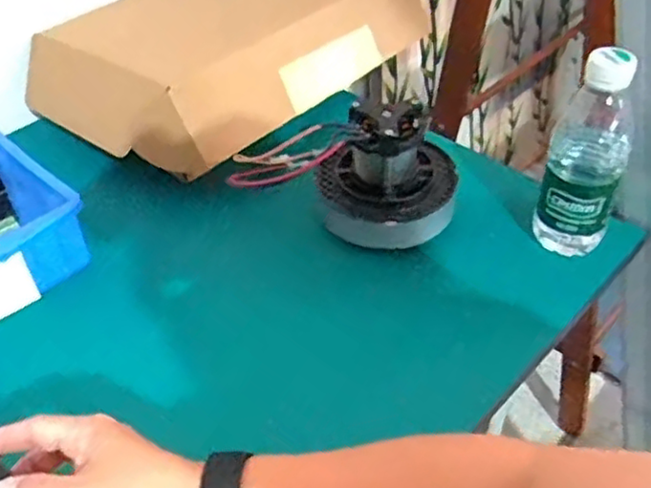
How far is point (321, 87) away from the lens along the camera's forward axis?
28.41 inches

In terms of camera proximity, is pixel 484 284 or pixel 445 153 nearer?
pixel 484 284

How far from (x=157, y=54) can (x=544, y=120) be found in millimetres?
1232

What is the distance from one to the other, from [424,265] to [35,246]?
32.5cm

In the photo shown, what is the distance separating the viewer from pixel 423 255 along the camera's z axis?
23.05 inches

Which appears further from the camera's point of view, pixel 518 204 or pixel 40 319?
pixel 518 204

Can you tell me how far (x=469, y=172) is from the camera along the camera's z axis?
2.200 ft

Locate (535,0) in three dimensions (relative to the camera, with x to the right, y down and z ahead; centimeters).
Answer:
(47.6, -55.3, 152.6)

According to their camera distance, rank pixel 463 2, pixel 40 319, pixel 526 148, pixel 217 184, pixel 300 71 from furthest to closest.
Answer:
pixel 526 148, pixel 463 2, pixel 300 71, pixel 217 184, pixel 40 319

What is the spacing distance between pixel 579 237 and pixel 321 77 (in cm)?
31.3

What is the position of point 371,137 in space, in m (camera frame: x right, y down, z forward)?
(0.038, -0.089, 0.558)

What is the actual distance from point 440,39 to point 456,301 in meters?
0.842

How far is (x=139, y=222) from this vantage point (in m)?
0.617

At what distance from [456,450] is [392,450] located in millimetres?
33

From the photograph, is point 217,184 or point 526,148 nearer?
point 217,184

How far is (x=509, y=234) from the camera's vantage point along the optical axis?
0.626 meters

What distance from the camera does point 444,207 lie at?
588 millimetres

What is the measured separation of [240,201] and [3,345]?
0.230 meters

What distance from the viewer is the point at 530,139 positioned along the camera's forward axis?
1.848 meters

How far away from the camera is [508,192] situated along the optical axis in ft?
2.231

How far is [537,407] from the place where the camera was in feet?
4.444

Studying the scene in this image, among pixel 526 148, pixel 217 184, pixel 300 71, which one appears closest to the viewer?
pixel 217 184

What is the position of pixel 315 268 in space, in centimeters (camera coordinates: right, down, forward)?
(-0.8, 2.1, 59.0)
